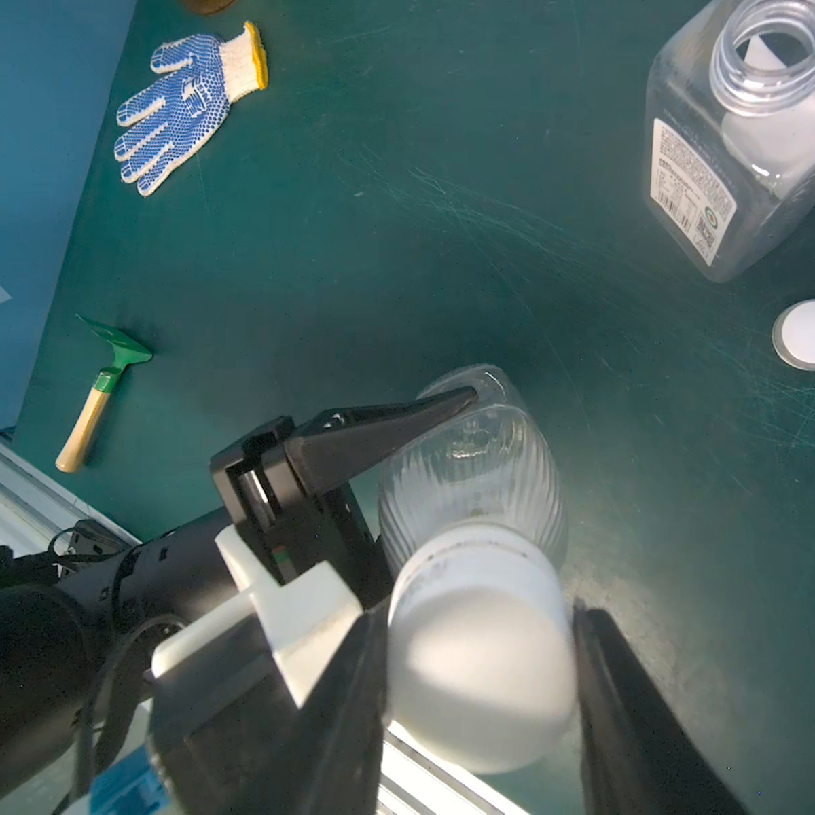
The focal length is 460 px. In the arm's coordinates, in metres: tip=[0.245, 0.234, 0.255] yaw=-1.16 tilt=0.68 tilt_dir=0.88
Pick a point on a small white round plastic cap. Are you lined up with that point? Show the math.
Small white round plastic cap: pixel (476, 684)
Spot straight below the gripper: (490, 646)
Gap right in the picture ≈ 0.000 m
Gap up in the picture ≈ -0.004 m
Picture right, in the arm's axes = (cos(yaw), sin(yaw)) = (cos(-1.16), sin(-1.16)) = (0.399, -0.917)
Picture up, in the arm's axes = (-sin(yaw), cos(yaw)) = (0.917, 0.399)
Move = gap right × picture right + gap up × picture up = 0.000 × (0.399, -0.917) + (-0.004) × (0.917, 0.399) = (-0.004, -0.002) m
Goal = tip + move = (0.245, 0.234) + (-0.004, -0.002) = (0.241, 0.232) m
Length of the move = √((-0.004)² + (-0.002)²) = 0.004 m
Lined up (within 0.02 m)? 0.004 < 0.02, so yes
